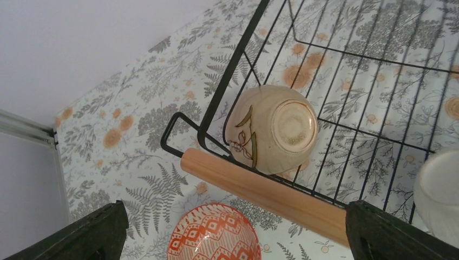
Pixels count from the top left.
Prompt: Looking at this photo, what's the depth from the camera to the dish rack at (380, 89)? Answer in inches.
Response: It's 13.4 in away.

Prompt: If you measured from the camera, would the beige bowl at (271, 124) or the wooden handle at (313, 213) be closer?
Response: The wooden handle is the nearer one.

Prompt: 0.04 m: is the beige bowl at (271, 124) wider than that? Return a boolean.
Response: True

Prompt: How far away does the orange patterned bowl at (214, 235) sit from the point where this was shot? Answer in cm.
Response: It's 32.5 cm away.

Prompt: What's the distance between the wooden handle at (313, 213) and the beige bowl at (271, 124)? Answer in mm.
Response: Best guess: 112 mm.

